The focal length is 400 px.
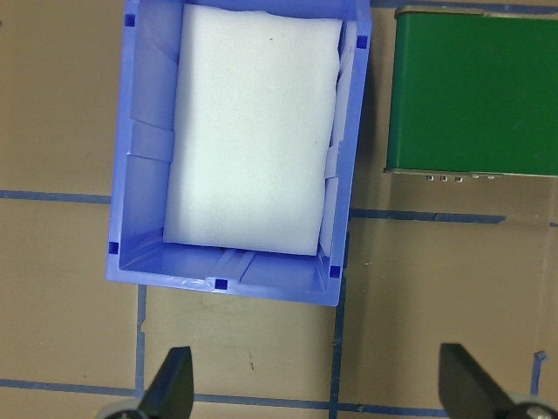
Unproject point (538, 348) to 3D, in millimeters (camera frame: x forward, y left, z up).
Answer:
(470, -299, -162)

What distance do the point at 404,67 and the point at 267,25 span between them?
0.491 ft

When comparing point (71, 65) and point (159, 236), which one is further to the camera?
point (71, 65)

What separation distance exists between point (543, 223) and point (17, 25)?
2.122 ft

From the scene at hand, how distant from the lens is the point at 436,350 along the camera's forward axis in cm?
47.5

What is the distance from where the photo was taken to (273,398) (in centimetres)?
49.0

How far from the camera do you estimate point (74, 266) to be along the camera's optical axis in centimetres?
48.7

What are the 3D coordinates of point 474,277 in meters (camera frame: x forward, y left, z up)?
(0.466, -0.222, -0.078)

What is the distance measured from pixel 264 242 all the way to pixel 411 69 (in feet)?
0.74

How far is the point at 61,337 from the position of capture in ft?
1.63

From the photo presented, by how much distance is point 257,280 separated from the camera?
0.35 meters

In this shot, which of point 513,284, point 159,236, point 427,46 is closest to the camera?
point 427,46

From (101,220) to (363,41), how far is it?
35.4 centimetres

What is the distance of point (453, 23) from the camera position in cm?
38.0

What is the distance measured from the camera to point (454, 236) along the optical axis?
18.23 inches

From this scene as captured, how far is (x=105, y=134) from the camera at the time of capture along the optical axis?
47.2cm

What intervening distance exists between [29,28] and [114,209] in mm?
287

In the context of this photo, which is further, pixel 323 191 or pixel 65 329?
pixel 65 329

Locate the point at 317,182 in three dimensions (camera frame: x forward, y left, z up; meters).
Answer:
(0.434, -0.038, 0.030)

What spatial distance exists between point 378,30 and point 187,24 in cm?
20.8

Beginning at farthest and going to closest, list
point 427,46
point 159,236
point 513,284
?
point 513,284 → point 159,236 → point 427,46

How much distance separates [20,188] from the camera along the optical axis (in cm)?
48.2

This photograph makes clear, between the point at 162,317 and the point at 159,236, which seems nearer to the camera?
the point at 159,236
